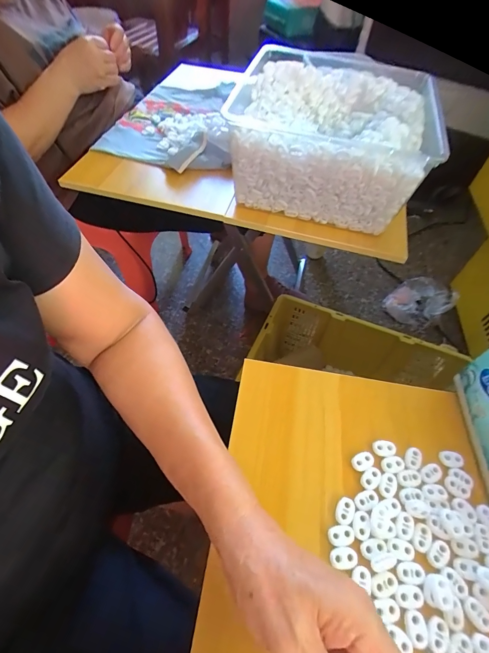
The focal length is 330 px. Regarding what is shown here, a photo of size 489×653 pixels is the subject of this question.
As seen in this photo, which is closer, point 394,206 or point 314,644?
point 314,644

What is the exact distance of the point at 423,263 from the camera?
3.987 ft

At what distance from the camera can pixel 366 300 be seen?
1.127 metres

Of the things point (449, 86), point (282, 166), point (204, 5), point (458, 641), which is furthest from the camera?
point (204, 5)

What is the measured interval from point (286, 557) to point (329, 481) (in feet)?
0.402

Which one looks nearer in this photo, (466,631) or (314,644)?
(314,644)

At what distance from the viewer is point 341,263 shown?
1230 mm

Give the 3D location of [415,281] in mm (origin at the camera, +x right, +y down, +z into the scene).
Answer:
(583, -155, 1117)

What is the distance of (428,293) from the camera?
3.487ft

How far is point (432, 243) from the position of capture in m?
1.286

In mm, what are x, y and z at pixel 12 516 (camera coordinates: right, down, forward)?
(-171, 140, 242)

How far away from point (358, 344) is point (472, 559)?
1.923 ft

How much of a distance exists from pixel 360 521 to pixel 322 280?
1009 millimetres

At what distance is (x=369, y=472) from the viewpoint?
12.37 inches

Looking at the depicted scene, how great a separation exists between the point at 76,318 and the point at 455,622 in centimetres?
37.9

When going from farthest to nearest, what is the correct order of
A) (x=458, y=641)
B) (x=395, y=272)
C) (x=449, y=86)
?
(x=395, y=272)
(x=449, y=86)
(x=458, y=641)

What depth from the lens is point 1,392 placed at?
0.625 feet

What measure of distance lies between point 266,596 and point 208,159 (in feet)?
2.110

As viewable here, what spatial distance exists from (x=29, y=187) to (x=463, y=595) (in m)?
0.440

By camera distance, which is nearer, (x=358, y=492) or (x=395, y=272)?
(x=358, y=492)

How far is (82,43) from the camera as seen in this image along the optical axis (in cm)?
58.5

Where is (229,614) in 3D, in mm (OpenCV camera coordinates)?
(-11, 211, 240)

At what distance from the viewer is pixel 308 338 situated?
0.891m
